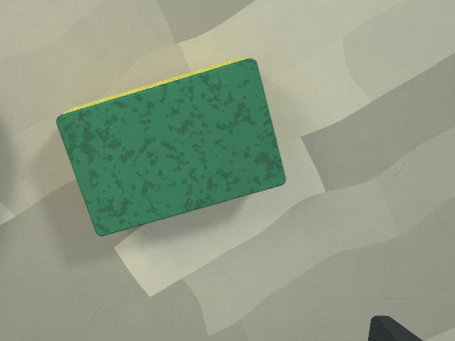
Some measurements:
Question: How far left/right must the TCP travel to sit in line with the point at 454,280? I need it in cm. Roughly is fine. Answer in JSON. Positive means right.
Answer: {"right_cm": 17}

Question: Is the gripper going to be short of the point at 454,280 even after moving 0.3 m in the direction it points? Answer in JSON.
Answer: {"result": false}

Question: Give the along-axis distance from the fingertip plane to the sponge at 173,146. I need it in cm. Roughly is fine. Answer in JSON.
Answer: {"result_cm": 12}

